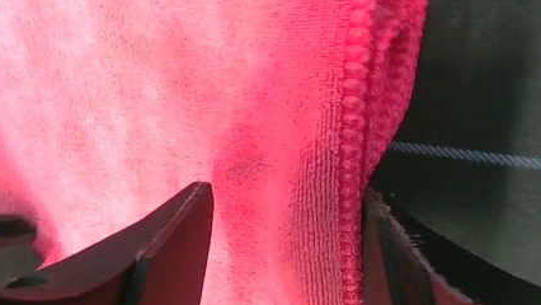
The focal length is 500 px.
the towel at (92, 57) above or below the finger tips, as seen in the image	Above.
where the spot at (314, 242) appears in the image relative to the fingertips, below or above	Below.
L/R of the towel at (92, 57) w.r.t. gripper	Left.
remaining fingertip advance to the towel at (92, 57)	4 cm.
